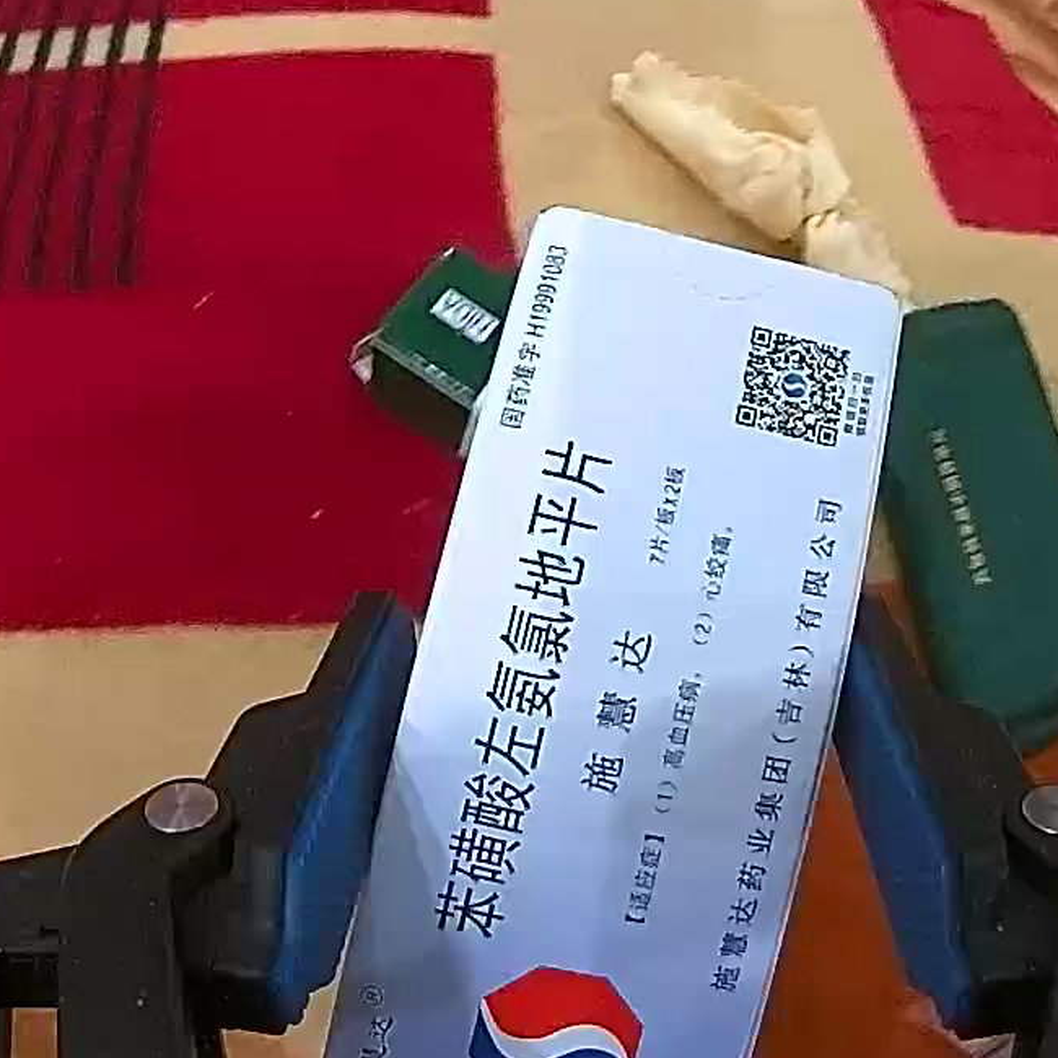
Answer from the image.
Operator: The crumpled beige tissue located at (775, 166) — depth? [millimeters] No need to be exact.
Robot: It's 200 mm away.
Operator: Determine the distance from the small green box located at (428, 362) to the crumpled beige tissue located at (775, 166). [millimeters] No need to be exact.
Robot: Straight line: 83 mm.
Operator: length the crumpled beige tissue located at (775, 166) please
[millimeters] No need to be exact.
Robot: Approximately 75 mm.
